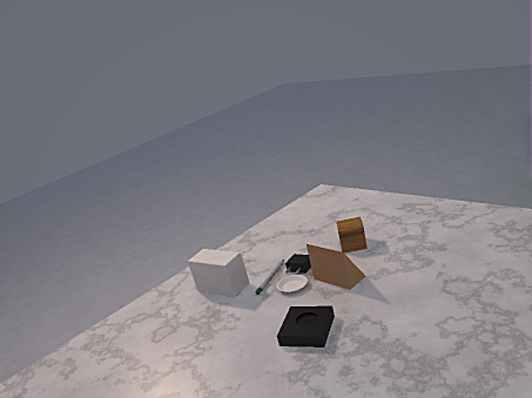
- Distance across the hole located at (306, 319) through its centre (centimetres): 3.2
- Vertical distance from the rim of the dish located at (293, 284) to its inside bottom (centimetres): 0.6
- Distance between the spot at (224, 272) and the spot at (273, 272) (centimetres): 9.1
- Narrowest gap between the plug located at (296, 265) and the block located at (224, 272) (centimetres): 6.5
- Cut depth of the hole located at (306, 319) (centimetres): 0.4
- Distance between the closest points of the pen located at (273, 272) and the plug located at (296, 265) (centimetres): 1.6
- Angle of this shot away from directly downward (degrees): 69
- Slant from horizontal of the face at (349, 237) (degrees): 90
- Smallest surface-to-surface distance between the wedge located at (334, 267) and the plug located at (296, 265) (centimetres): 2.3
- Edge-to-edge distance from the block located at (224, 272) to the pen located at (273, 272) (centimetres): 2.8
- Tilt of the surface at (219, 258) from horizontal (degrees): 2
